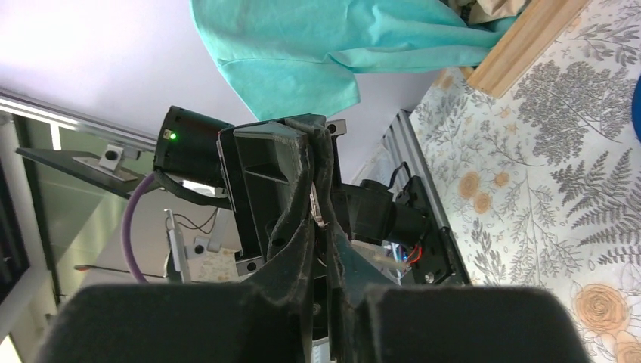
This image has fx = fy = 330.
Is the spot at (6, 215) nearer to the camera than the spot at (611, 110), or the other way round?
spot at (611, 110)
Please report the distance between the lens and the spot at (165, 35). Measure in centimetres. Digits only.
60.4
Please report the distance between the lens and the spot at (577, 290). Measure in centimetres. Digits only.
28.9
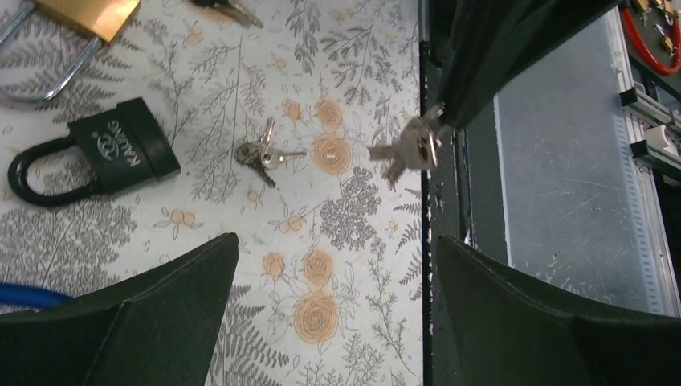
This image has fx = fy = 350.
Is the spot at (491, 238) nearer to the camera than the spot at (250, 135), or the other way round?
spot at (250, 135)
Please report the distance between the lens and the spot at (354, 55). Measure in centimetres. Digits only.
37.0
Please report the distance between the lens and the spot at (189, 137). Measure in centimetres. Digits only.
26.8
